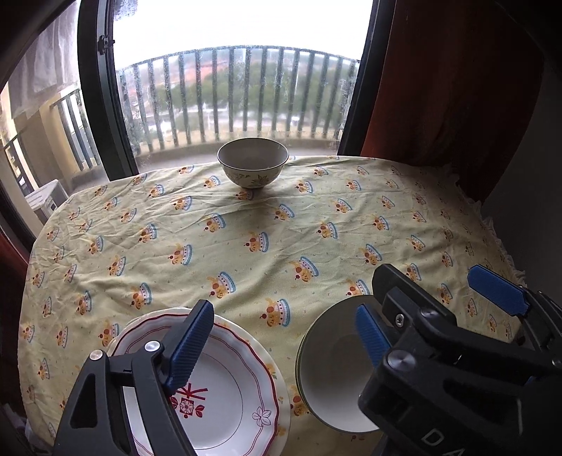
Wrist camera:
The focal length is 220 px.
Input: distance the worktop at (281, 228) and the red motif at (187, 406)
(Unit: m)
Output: That's roughly 0.283 meters.
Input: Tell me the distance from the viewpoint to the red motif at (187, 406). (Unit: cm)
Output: Roughly 15.8 centimeters.
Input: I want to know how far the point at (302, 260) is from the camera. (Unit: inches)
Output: Roughly 12.3 inches.
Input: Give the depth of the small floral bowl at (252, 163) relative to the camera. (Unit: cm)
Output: Roughly 40.0 centimeters from the viewpoint.
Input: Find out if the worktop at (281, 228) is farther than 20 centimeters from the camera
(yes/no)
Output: yes
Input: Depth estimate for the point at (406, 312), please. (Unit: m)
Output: It's 0.067 meters away.
